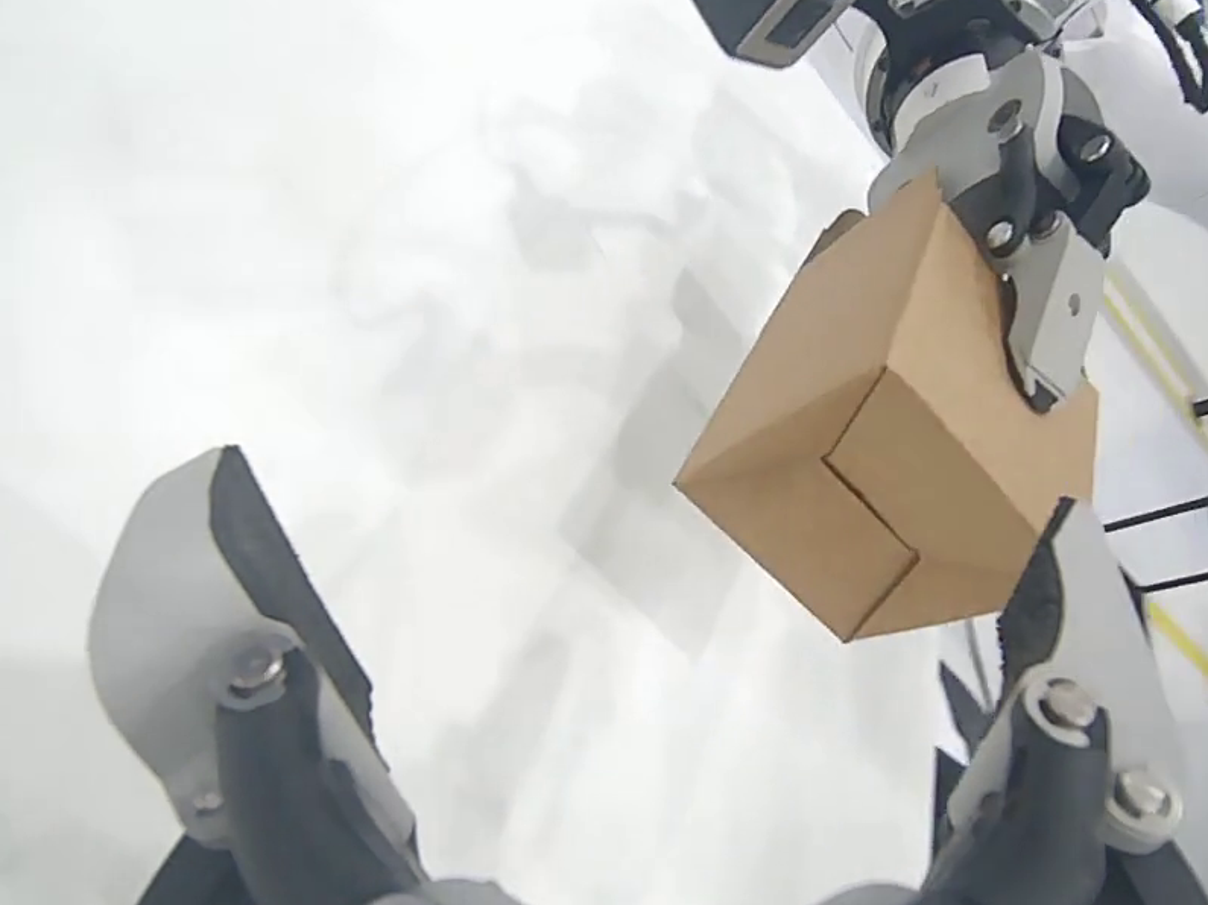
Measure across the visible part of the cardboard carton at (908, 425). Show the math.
Actual size ≈ 9.1 cm
Edge pixels: (772, 574), (1000, 325)
Size in the image = √((1000 − 772)² + (574 − 325)²) = 338 px
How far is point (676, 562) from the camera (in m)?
0.306
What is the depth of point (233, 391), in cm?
20.6
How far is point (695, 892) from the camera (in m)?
0.259
